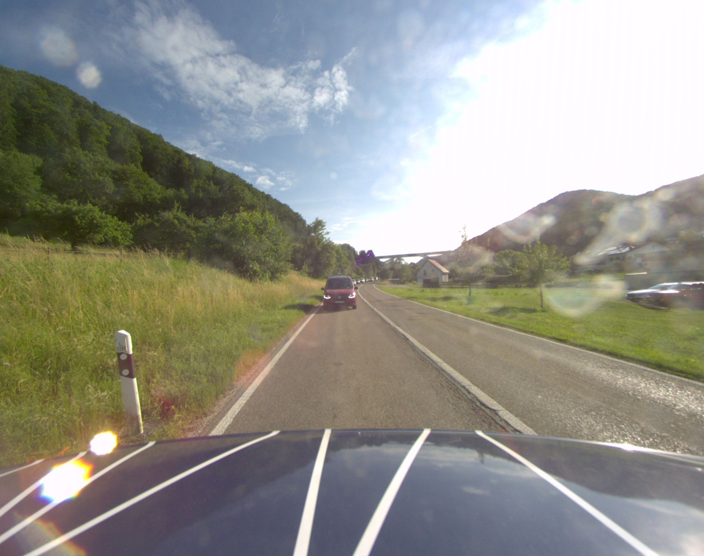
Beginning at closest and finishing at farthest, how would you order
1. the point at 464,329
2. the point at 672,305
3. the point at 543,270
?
1. the point at 464,329
2. the point at 543,270
3. the point at 672,305

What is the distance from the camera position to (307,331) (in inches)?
374

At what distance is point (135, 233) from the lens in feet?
109

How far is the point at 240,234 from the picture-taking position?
21.4 meters

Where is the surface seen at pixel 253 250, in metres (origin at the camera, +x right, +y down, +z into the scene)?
(-7.28, -1.97, 20.86)

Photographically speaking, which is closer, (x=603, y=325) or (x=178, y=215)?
(x=603, y=325)

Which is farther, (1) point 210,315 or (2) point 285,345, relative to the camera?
(1) point 210,315

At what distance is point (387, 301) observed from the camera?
20536 mm

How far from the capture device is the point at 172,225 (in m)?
34.3

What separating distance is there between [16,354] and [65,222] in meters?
28.1

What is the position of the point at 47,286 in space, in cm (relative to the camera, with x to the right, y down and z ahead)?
(-741, 21, 650)

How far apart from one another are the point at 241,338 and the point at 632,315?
73.6ft

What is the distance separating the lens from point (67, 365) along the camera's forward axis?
387 cm

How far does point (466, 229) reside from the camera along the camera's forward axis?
98.1ft

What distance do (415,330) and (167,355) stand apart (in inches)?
268

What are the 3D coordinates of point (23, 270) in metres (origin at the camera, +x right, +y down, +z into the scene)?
(-7.58, -0.19, 6.13)

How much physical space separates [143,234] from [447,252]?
35036 millimetres

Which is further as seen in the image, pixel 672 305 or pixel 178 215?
pixel 178 215

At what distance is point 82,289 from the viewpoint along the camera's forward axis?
284 inches

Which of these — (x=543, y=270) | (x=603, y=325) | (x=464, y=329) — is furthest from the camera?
(x=543, y=270)

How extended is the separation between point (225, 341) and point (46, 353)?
3.13m

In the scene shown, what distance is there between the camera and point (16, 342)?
434 cm

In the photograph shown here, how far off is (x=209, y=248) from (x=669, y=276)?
5075 cm
